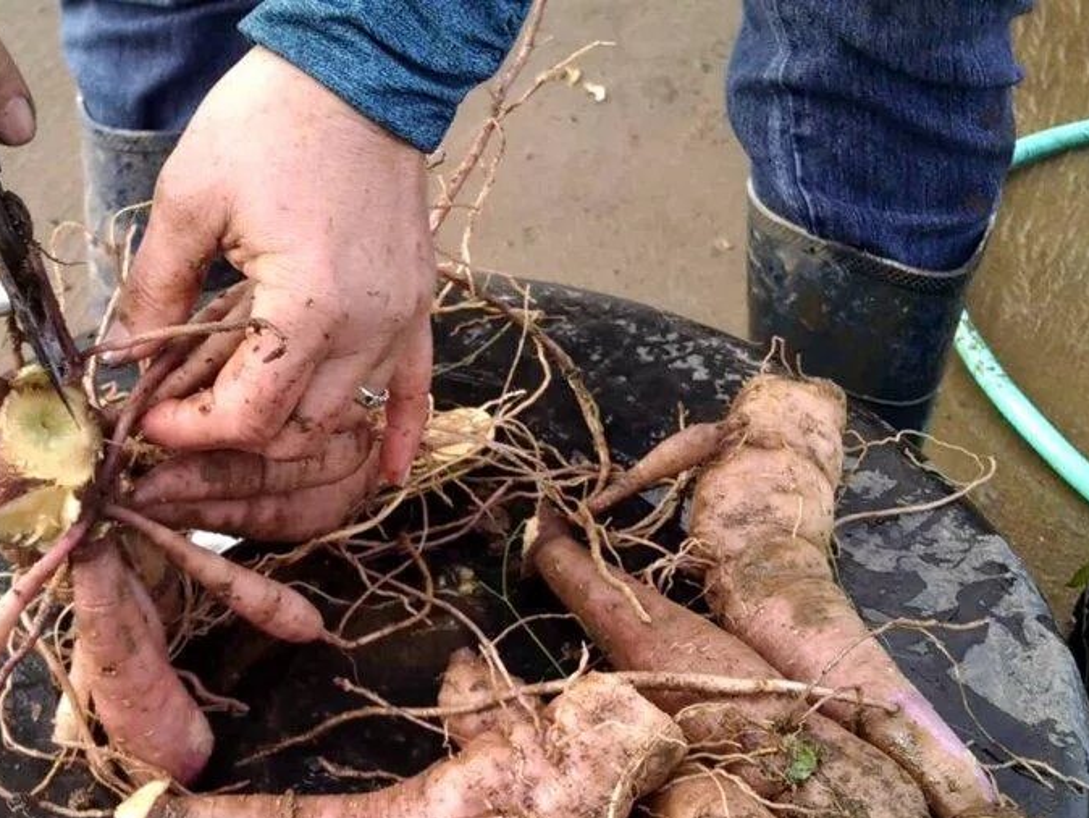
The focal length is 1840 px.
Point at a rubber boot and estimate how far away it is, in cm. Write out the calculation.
Position in the image: (852, 316)
Edges: (747, 244), (941, 374)
Apparent size = √((941 − 747)² + (374 − 244)²) = 234 px
Physical size ≈ 12.3 cm
Depth = focal length × physical size / apparent size = 1840 × 12.3 / 234 = 96.7 cm
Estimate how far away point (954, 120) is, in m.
0.920
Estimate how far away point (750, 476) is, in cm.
77.4
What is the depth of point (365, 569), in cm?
79.8
